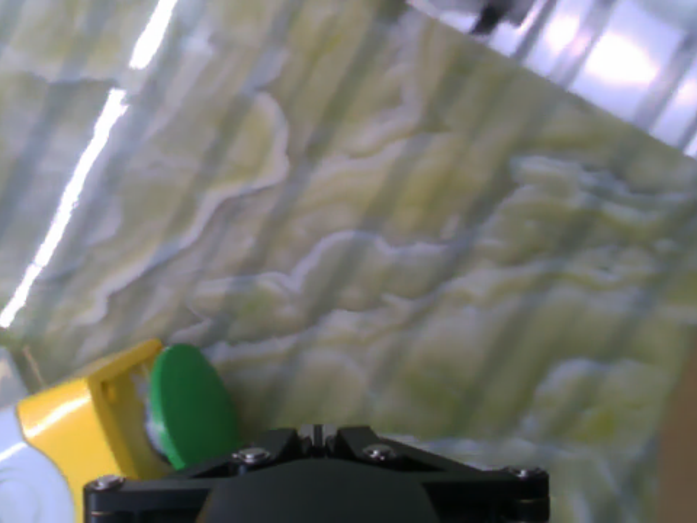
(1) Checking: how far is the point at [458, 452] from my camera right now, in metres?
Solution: 0.305 metres
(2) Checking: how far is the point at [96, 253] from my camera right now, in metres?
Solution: 0.313 metres
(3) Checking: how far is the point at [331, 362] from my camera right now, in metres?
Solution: 0.307 metres
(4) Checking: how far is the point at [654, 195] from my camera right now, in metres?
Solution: 0.284 metres
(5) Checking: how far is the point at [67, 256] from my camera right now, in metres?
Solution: 0.315 metres
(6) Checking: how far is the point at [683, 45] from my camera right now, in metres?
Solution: 0.278 metres
